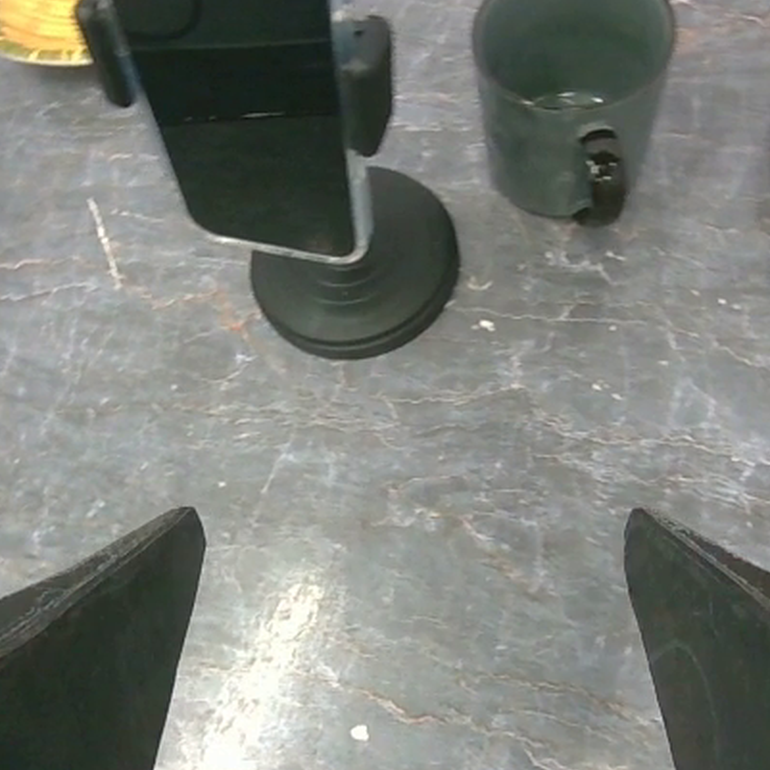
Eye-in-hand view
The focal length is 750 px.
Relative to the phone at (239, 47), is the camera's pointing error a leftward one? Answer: no
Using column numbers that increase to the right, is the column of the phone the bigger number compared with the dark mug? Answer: no
